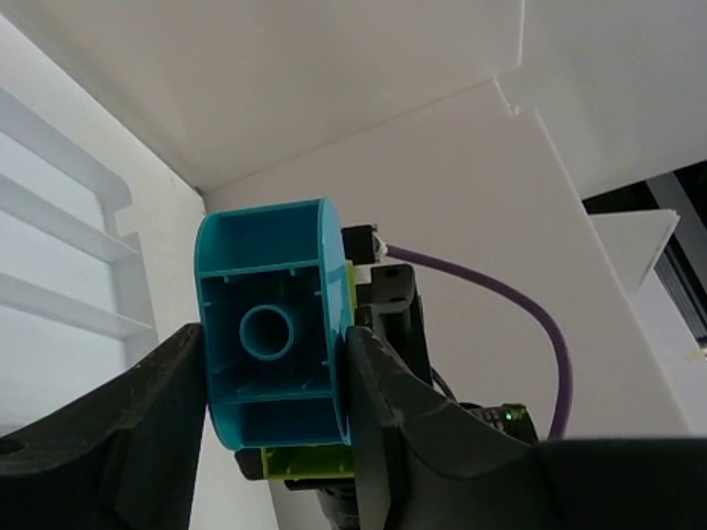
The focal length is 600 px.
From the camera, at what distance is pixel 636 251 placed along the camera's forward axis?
1.642 metres

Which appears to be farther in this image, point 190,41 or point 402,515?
point 190,41

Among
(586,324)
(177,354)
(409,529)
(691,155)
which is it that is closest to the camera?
(409,529)

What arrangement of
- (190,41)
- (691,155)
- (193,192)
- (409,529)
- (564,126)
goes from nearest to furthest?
(409,529), (190,41), (193,192), (564,126), (691,155)

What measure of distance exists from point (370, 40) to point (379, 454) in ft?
2.525

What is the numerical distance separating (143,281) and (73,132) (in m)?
0.180

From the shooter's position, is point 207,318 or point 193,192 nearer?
point 207,318

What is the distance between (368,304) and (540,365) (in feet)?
2.035

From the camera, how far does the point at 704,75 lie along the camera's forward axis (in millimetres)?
1115

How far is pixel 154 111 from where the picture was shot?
0.783 m

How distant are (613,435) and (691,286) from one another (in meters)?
3.446

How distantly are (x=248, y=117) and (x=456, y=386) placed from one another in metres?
0.484

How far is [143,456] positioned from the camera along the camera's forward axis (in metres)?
0.081

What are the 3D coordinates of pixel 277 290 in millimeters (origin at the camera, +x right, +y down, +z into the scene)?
(-19, 6, 145)

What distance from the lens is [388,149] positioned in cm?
96.0

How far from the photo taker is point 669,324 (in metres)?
2.046

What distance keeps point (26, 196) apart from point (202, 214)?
1.630ft

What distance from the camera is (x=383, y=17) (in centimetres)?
75.2

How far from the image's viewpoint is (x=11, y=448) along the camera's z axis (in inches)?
2.77

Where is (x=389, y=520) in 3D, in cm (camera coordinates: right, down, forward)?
(0.4, 3.2, 7.4)

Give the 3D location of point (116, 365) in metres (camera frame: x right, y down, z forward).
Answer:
(-0.216, 0.091, 0.525)

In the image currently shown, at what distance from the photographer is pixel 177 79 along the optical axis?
74.2 cm

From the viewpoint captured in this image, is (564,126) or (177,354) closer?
(177,354)
